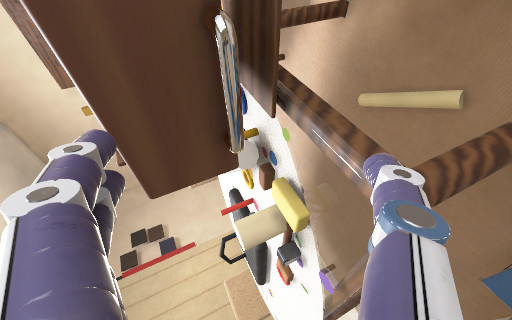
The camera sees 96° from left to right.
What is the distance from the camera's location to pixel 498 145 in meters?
0.408

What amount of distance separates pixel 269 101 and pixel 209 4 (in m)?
0.246

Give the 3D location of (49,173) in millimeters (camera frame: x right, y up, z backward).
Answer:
(-68, -4, -76)

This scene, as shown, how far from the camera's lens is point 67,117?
3.599 metres

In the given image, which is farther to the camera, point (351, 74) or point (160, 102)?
point (351, 74)

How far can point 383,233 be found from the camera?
8.0cm

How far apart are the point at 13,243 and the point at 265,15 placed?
0.359m

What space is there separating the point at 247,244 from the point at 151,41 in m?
0.440

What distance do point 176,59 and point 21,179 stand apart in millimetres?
4494

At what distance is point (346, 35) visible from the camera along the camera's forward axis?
1.122 meters

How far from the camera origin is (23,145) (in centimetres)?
355.8

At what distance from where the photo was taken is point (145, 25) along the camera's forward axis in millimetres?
160

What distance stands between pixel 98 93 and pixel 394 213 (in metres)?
0.206

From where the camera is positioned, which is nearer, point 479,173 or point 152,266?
point 479,173

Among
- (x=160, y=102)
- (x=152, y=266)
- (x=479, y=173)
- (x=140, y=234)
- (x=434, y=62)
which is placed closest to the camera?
(x=160, y=102)

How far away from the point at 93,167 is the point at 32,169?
15.965ft

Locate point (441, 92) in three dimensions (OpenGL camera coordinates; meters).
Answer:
(0.661, 0.240, -0.819)

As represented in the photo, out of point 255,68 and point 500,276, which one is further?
point 500,276

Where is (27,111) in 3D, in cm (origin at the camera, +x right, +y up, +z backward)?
(-329.9, 70.0, -331.8)

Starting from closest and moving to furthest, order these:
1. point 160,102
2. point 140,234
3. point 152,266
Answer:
point 160,102, point 152,266, point 140,234

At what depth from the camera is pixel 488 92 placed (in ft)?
2.323

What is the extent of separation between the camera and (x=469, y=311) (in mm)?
1013

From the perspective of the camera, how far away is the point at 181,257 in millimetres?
3777
